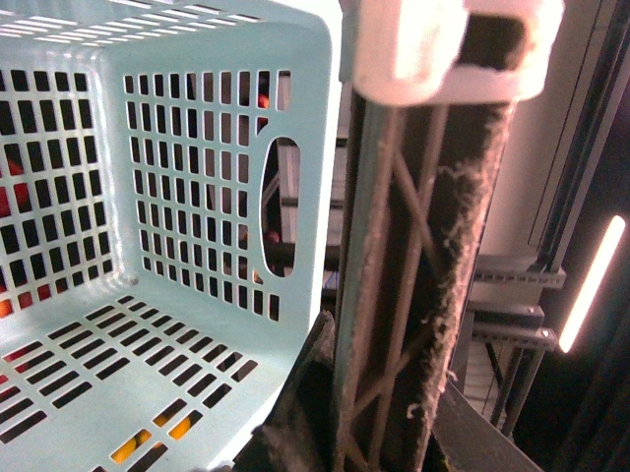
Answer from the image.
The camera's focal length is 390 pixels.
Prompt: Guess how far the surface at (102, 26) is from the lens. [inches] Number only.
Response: 8.8

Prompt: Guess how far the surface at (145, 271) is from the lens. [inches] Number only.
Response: 14.7

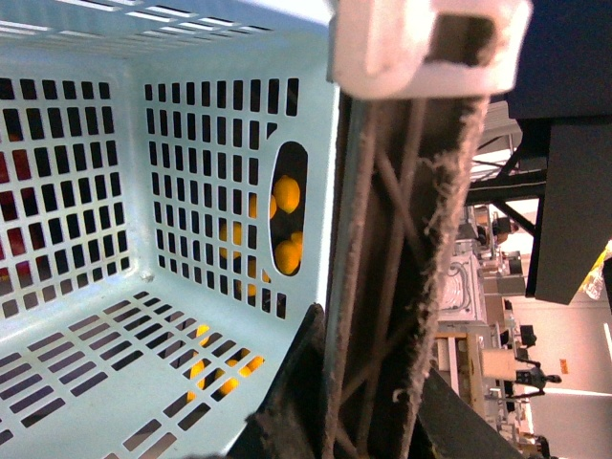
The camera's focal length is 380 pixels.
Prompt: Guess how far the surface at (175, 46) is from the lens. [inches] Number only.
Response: 10.3

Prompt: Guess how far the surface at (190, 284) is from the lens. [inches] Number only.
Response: 14.0

